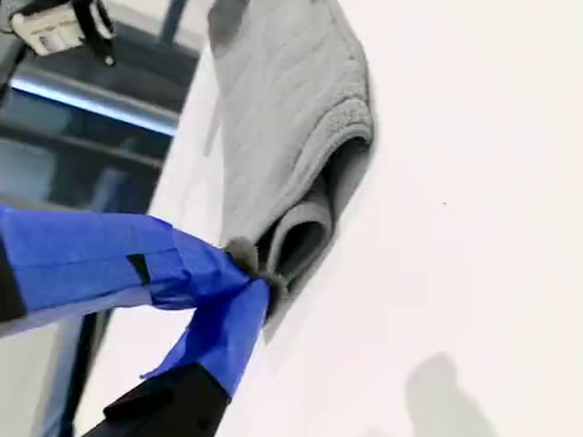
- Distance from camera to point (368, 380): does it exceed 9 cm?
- yes
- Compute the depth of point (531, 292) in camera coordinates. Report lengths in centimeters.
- 14.0 cm
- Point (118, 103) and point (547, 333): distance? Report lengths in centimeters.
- 161.8 cm
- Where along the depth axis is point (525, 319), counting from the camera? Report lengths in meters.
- 0.139 m
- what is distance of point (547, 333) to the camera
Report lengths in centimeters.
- 13.3 cm
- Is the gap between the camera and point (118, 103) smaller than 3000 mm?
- yes
